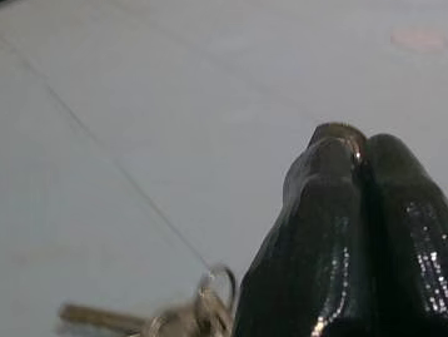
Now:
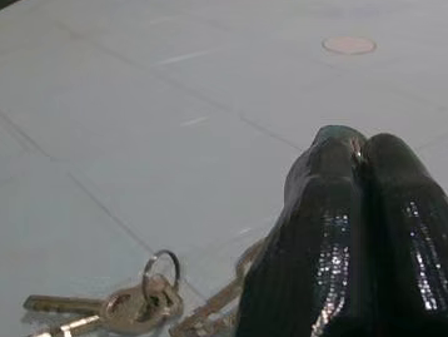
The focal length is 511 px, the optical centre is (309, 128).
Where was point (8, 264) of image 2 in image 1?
[45, 263]
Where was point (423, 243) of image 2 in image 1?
on the gripper
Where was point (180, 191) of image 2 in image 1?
[236, 192]
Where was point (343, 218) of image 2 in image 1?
on the gripper
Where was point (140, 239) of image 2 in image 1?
[191, 246]
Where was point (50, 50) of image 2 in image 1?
[103, 27]
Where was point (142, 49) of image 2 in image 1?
[197, 31]
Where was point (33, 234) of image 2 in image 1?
[74, 229]
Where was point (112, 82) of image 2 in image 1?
[165, 64]
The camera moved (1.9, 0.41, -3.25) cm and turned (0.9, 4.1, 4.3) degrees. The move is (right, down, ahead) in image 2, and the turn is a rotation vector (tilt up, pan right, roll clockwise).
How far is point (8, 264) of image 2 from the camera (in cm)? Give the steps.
In image 1: (45, 263)
Lens distortion: small
With the camera's turn undone = (45, 263) rotated by (-0.9, -4.1, -4.3) degrees = (7, 299)
Shift in y = 299 − 264 = 35 px
Pixels from centre = 299 − 128 = 171 px
Depth = (focal length × move down − pixels from centre × move ahead) / shift = (511 × 0.41 − 171 × (-3.25)) / 35 = (209.51 − (-555.75)) / 35 = 765.26 / 35 = 21.9 cm
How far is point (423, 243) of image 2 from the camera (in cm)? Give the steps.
In image 1: it moves with the camera, so can't triangulate
Estimated depth ≈ 6.6 cm
